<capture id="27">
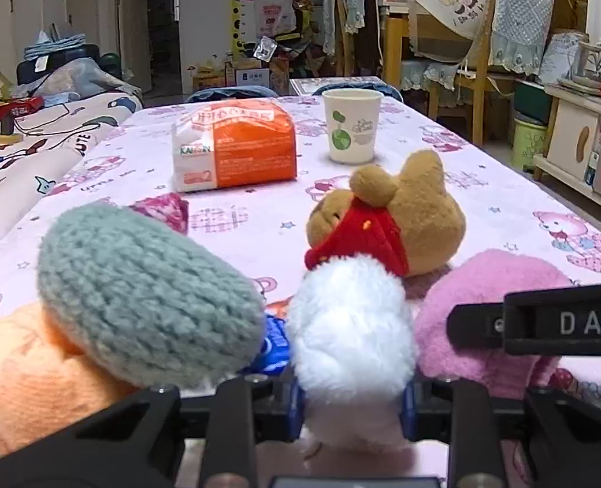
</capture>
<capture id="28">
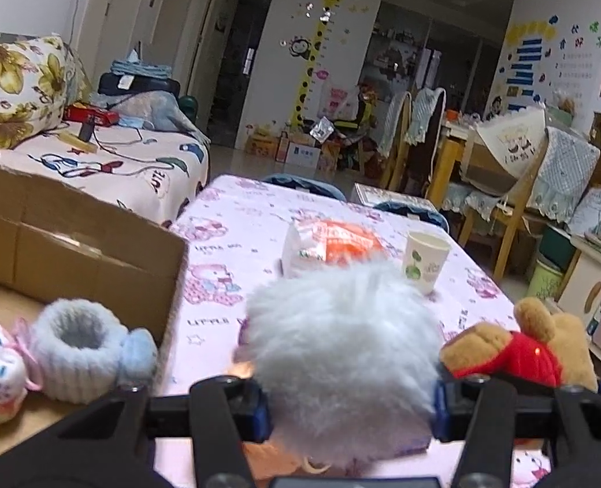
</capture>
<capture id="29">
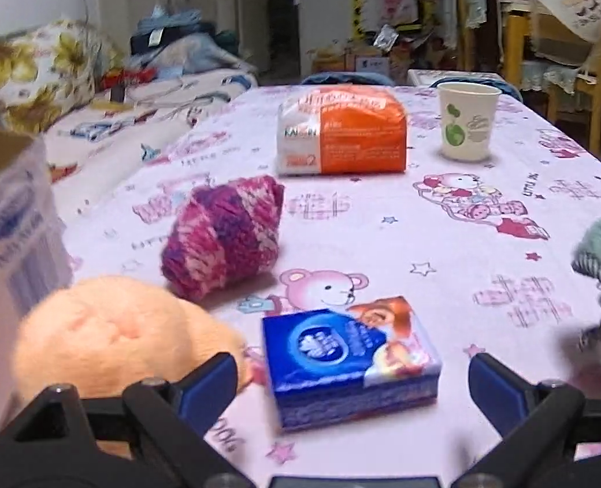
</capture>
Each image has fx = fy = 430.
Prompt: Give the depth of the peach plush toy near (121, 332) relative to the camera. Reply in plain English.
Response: The camera is 12.9 cm from the peach plush toy near (121, 332).

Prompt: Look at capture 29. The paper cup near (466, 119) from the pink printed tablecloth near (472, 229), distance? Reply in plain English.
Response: roughly 14.7 cm

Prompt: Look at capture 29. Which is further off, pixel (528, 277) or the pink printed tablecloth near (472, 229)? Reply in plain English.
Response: It would be the pink printed tablecloth near (472, 229).

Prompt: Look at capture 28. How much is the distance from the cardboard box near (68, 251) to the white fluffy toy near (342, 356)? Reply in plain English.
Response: approx 23.6 cm

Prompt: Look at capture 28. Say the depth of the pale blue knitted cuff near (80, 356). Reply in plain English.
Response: Maybe 20.5 cm.

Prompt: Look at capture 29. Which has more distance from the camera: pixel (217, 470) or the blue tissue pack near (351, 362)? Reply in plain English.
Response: Looks like the blue tissue pack near (351, 362).

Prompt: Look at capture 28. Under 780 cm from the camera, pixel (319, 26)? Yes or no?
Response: Yes

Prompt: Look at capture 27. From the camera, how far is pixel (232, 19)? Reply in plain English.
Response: 332.3 cm from the camera.

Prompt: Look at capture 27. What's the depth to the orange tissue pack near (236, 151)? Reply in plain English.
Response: Its depth is about 37.1 cm.

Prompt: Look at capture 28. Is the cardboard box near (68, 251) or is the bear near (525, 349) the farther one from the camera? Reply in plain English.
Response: That would be the cardboard box.

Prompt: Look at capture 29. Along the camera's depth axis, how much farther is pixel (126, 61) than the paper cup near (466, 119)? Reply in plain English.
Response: 124.8 cm, approximately.

